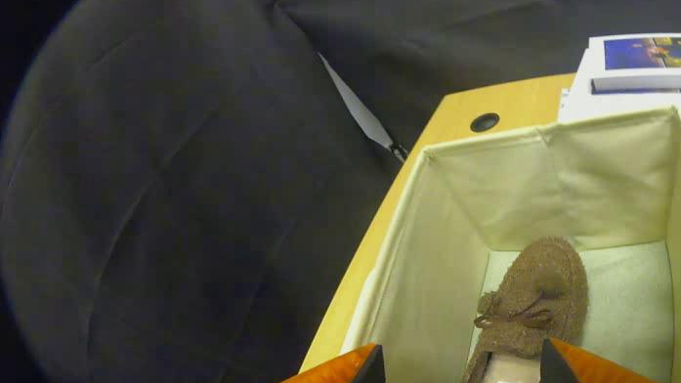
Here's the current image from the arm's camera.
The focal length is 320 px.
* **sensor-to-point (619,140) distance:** 146 mm
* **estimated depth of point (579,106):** 292 mm
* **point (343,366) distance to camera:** 115 mm
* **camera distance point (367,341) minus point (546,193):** -48 mm
